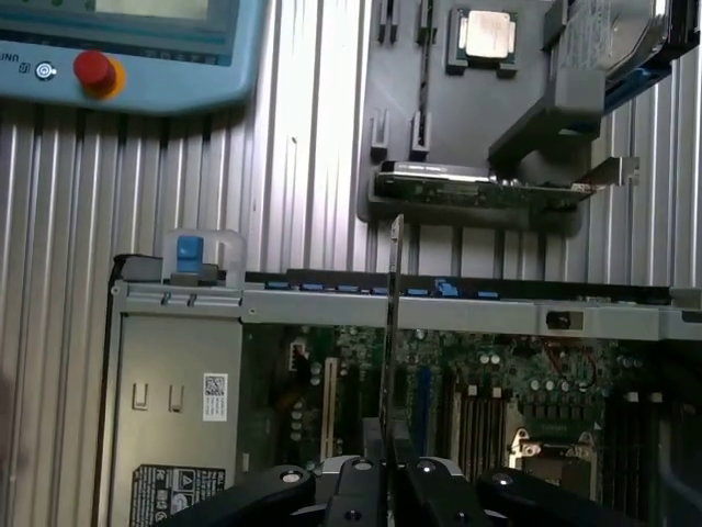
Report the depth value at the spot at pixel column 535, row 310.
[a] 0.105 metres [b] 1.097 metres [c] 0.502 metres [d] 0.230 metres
[d] 0.230 metres
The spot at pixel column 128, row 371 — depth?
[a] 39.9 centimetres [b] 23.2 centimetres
[b] 23.2 centimetres
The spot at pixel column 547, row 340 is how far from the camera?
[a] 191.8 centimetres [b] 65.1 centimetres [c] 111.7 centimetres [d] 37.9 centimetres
[d] 37.9 centimetres
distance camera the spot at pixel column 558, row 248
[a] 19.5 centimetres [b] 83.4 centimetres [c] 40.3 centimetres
[c] 40.3 centimetres
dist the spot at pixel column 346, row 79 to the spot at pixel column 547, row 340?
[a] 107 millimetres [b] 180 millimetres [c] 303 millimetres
[c] 303 millimetres
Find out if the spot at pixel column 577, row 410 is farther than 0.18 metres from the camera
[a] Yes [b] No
[a] Yes
